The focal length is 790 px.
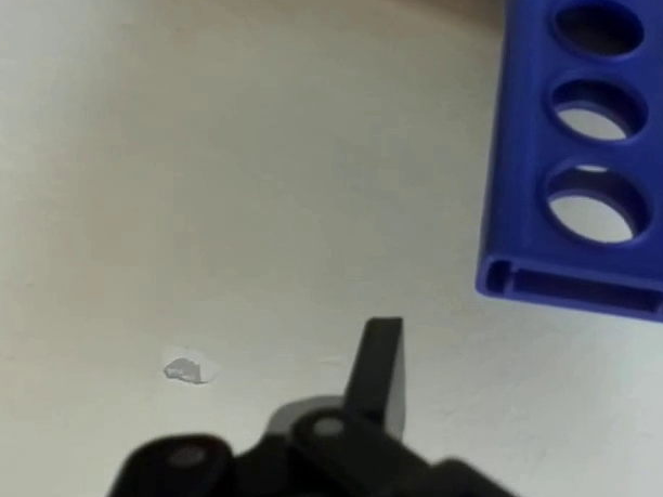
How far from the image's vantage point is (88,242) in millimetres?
309

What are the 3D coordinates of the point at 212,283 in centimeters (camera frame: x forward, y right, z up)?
(30.9, -4.3, -1.3)

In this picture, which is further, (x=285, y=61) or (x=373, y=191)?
(x=285, y=61)

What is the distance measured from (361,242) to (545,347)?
0.088 meters

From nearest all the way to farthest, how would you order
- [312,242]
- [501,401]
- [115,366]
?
[115,366]
[501,401]
[312,242]

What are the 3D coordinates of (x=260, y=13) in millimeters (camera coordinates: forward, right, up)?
(391, -32, 112)

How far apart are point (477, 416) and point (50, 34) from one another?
0.237 m

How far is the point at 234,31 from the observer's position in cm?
38.0

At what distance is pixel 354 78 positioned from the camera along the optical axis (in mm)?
380

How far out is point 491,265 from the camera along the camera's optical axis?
18.1cm

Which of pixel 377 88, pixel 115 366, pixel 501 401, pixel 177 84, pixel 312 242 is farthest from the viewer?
pixel 377 88

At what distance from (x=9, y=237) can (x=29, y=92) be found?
6.8 cm

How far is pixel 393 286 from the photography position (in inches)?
12.71

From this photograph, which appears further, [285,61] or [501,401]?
[285,61]

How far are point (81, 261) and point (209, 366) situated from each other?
0.060m

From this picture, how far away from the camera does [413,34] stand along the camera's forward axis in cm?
40.5

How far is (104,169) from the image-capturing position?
0.327 metres

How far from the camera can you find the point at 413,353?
30.9 cm

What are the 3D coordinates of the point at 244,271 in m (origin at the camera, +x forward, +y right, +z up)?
(0.314, -0.032, -0.009)

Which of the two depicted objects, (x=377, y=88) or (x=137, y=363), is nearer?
(x=137, y=363)

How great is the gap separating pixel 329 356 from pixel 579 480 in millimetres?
107

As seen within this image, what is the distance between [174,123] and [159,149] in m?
0.015

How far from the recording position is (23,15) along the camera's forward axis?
360 mm
